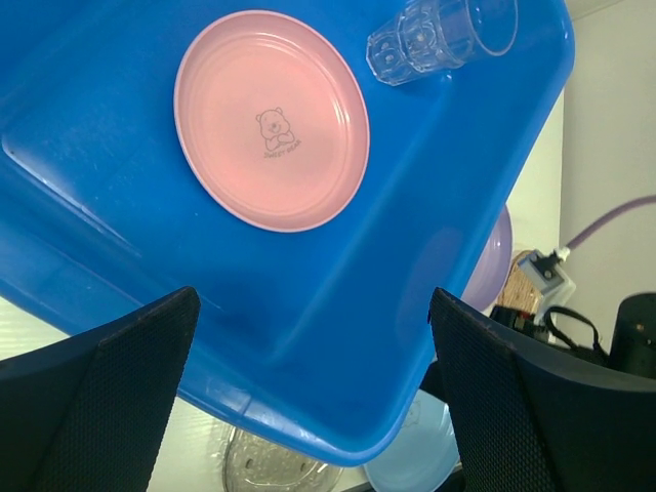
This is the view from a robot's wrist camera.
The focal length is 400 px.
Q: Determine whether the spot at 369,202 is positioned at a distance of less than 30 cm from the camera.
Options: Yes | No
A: No
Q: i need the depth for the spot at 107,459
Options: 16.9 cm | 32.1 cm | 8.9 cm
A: 8.9 cm
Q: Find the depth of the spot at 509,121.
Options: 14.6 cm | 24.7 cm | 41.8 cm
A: 41.8 cm
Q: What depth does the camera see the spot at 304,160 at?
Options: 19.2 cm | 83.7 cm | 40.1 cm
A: 40.1 cm
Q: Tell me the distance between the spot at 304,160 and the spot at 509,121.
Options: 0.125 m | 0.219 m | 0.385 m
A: 0.219 m
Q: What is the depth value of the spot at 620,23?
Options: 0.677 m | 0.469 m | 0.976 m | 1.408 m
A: 0.677 m
